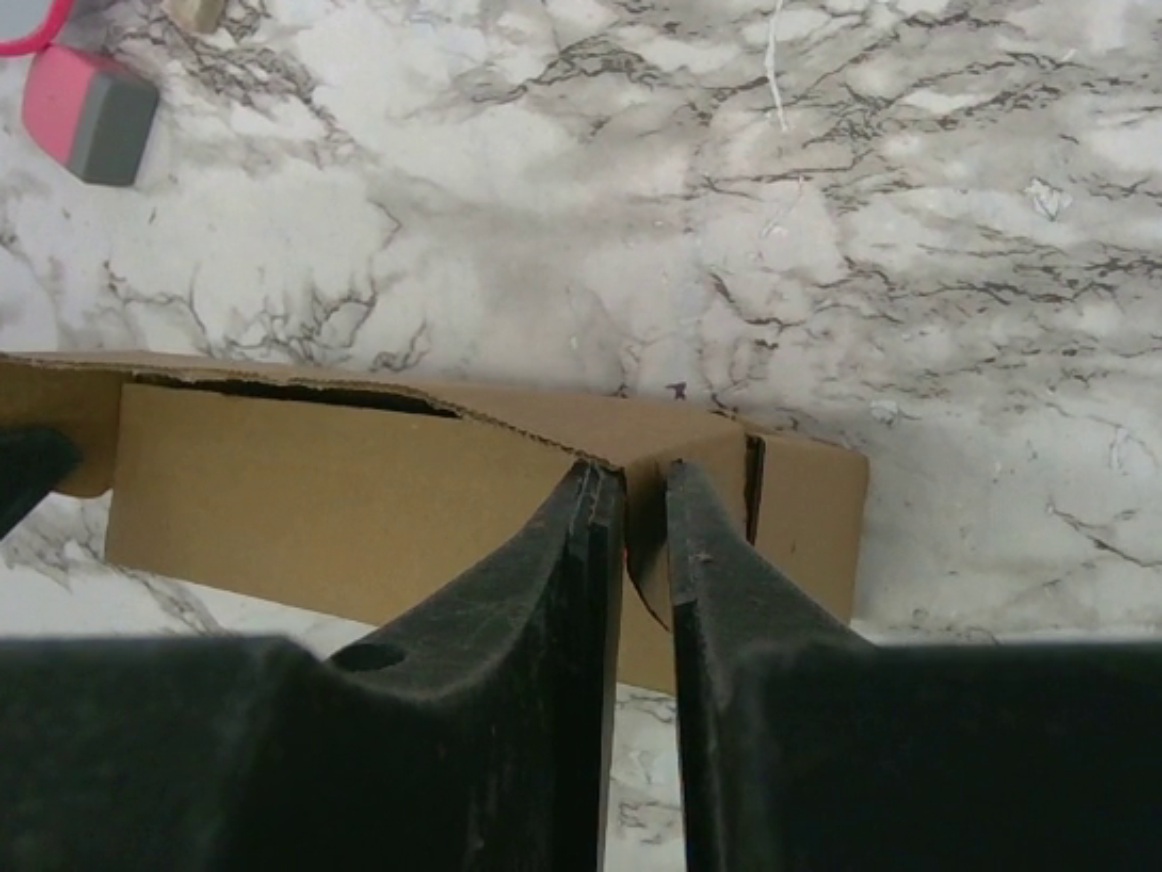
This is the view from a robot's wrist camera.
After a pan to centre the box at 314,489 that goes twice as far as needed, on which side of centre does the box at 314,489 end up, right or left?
right
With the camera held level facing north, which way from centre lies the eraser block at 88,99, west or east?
west
